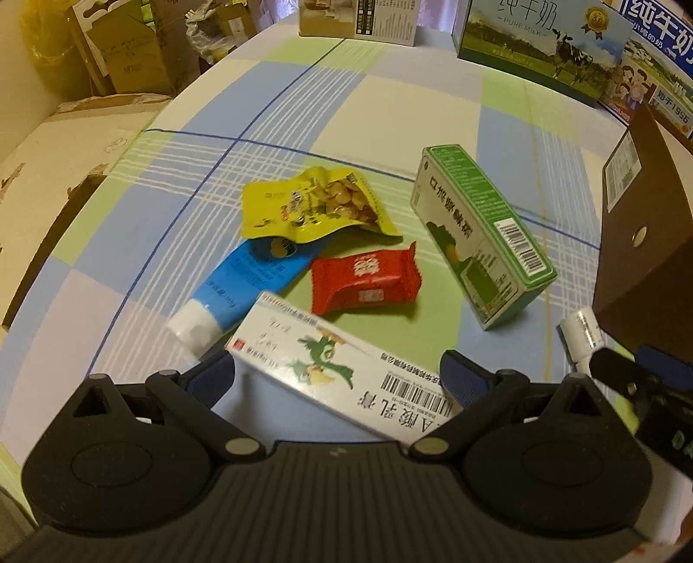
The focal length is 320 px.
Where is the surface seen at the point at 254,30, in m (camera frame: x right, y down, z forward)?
(-0.257, -0.748, 0.754)

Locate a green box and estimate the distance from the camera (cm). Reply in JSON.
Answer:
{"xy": [481, 233], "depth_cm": 16.9}

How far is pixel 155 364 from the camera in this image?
0.171 meters

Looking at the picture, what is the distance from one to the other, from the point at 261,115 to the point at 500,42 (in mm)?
379

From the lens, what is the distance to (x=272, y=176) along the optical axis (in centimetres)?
25.0

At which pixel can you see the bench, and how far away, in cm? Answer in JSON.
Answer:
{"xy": [390, 108], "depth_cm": 30.5}

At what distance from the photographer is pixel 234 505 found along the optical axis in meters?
0.043

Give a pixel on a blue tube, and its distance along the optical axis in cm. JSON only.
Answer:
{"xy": [246, 277], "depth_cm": 18.7}

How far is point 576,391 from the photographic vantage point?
0.074 meters

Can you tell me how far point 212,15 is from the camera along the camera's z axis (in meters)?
0.703

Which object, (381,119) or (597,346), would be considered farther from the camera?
(381,119)

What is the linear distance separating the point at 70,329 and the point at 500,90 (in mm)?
545

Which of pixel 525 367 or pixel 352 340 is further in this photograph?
pixel 525 367

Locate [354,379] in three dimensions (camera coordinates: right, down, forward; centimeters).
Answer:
(0.8, 4.9, 14.8)

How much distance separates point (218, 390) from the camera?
11.8 centimetres

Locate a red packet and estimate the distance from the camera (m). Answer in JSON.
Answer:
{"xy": [363, 277], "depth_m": 0.178}

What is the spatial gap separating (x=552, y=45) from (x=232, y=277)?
1.781 feet

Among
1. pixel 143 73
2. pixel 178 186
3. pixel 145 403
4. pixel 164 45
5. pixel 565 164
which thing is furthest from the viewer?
pixel 143 73

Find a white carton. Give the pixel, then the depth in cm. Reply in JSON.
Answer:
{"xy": [342, 368], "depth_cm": 15.1}

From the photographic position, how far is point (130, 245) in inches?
8.43

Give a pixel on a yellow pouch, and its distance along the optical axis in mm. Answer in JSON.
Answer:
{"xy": [312, 208], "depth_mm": 212}

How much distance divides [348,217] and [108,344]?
186 millimetres

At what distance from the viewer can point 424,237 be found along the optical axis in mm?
226
